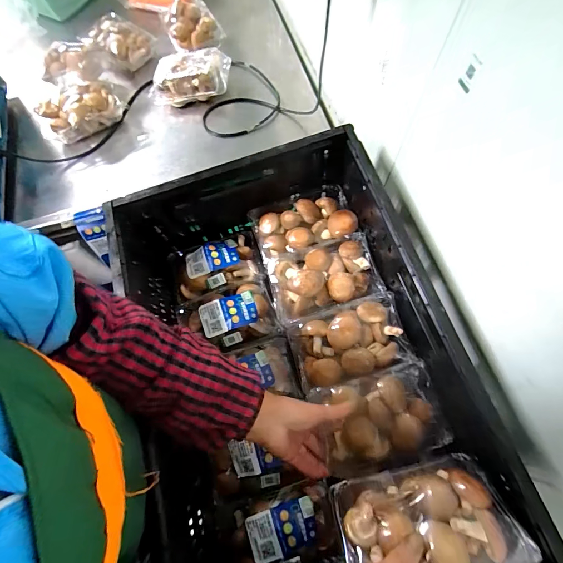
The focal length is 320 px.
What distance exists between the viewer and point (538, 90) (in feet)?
1.247

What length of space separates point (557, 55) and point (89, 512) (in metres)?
0.588

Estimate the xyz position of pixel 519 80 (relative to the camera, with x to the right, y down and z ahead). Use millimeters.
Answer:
(277, -234, 375)

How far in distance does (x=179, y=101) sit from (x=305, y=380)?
632 mm

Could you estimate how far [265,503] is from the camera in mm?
487

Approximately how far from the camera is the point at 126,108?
715mm

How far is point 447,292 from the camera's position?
1.634ft

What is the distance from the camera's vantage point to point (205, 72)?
667 millimetres

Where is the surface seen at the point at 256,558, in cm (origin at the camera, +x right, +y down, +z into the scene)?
(-3.5, 38.5, 44.7)

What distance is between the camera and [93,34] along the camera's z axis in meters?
0.758

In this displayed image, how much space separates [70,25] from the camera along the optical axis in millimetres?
812

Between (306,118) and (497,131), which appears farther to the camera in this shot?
(306,118)

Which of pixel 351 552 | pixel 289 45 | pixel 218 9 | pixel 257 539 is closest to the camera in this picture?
pixel 351 552

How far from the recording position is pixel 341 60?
0.605 metres

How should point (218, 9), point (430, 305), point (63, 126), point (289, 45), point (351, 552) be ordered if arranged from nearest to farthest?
point (351, 552), point (430, 305), point (63, 126), point (289, 45), point (218, 9)

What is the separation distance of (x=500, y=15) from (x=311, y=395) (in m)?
0.485

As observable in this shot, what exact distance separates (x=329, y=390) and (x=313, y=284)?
0.520ft

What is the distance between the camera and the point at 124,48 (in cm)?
72.1

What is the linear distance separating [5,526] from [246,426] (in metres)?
0.225

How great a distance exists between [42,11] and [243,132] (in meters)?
0.634

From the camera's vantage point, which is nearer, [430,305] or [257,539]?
[430,305]

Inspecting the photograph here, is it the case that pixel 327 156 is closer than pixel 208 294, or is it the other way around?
pixel 327 156

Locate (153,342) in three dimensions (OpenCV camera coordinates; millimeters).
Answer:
(-129, 62, 326)
